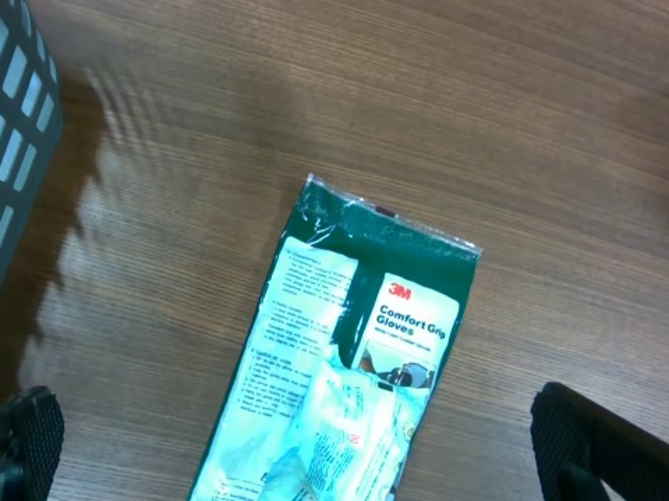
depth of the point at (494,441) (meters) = 0.326
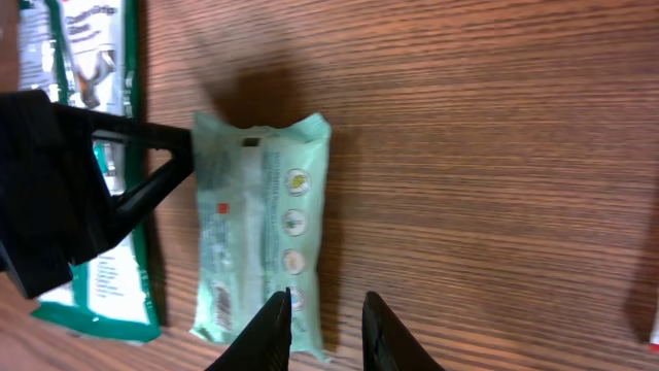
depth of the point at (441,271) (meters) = 0.155
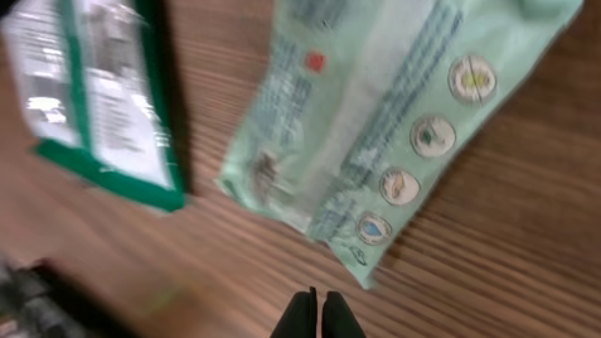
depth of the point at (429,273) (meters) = 0.162
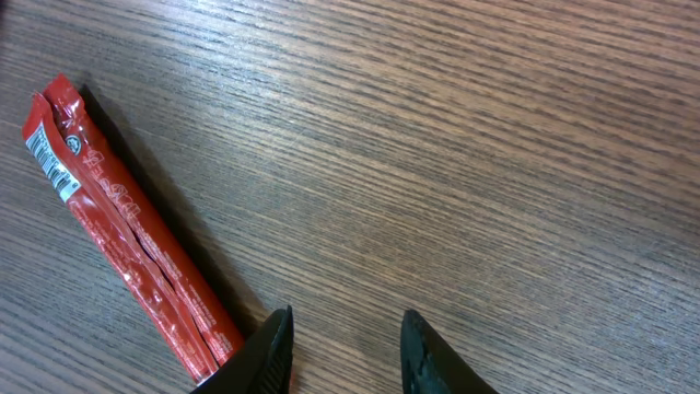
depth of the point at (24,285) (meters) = 0.152
